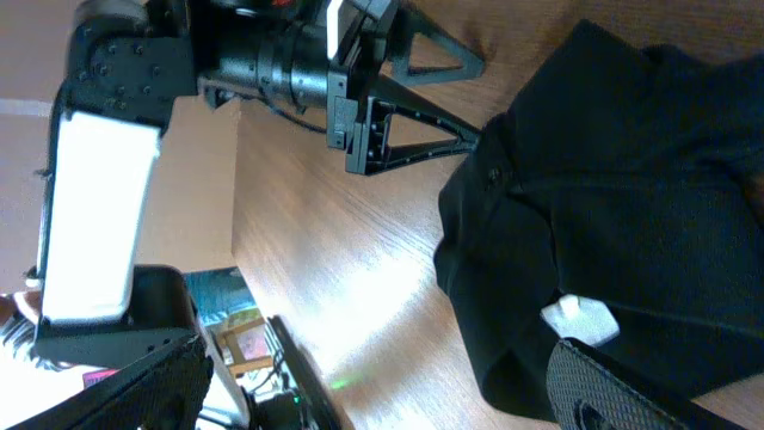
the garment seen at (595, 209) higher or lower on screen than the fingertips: higher
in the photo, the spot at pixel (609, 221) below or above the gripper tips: above
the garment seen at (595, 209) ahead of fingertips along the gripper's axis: 4.5 inches
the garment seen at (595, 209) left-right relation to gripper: right
